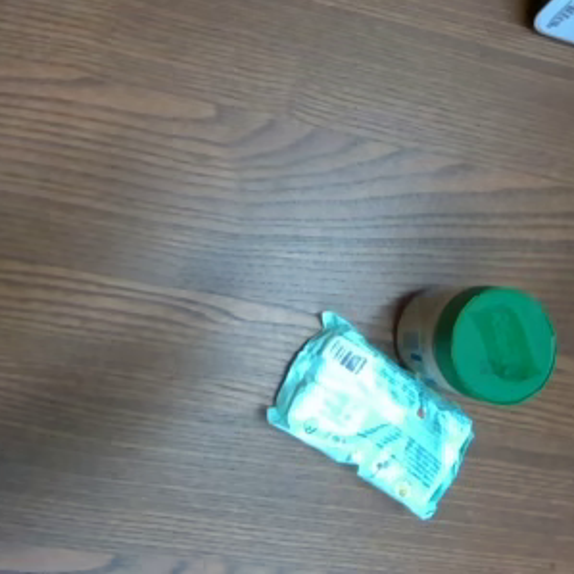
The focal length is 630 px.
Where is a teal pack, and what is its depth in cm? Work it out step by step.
Location: (358, 409)
Edges: (294, 363), (460, 467)
Apparent size = sqrt((460 - 294)**2 + (467 - 363)**2) = 196 px
Physical size ~ 12.1 cm
Distance = focal length * physical size / apparent size = 630 * 12.1 / 196 = 38.9 cm
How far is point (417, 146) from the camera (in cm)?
43.9
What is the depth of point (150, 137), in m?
0.40
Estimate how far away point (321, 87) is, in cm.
42.8
